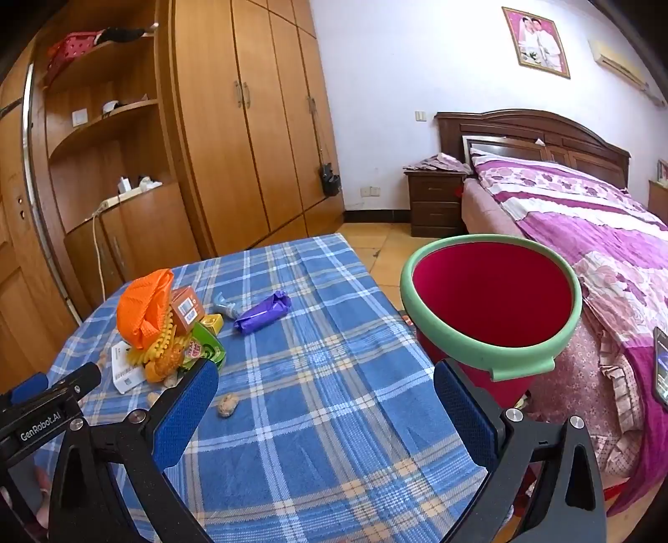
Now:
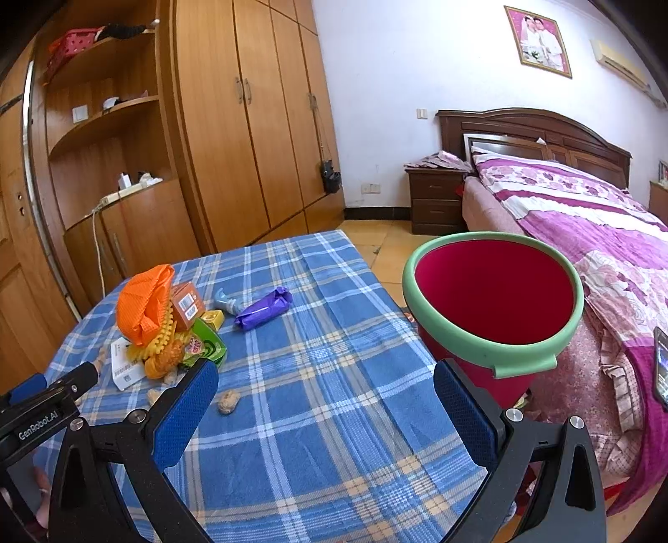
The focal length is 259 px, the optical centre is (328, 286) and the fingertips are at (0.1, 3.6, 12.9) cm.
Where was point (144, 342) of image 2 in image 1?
[144, 346]
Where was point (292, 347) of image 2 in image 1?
[290, 351]
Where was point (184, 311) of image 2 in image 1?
[183, 315]
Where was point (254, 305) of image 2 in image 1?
[253, 309]
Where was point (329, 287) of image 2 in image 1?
[328, 291]
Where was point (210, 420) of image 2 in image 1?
[209, 423]
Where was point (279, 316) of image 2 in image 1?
[277, 320]
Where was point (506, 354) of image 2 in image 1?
[503, 357]
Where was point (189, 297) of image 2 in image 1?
[188, 301]
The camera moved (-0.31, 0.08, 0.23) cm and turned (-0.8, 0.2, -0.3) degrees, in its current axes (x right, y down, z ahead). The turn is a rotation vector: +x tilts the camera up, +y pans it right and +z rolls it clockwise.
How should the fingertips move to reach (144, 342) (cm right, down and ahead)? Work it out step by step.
In image 1: (144, 346)
Lens distortion: too large to triangulate
Depth by eye ≈ 21.1 cm
Right of the camera ≈ -18.8 cm
Down from the camera ≈ 5.8 cm
Offset = (right, down, depth) - fingertips = (-18.8, 5.8, 21.1) - (0.1, 3.6, 12.9) = (-18.9, 2.2, 8.2) cm
Between the fingers? no
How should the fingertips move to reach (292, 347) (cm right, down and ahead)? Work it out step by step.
In image 1: (290, 351)
Lens distortion: small
With the camera's turn undone = (290, 351) rotated by (0.8, -0.2, 0.3) degrees = (289, 347)
Shift in x = 289 - 292 = -3 px, too small to triangulate
Depth by eye ≈ 25.7 cm
Right of the camera ≈ -3.7 cm
Down from the camera ≈ 6.2 cm
Offset = (right, down, depth) - fingertips = (-3.7, 6.2, 25.7) - (0.1, 3.6, 12.9) = (-3.8, 2.6, 12.8) cm
Between the fingers? no
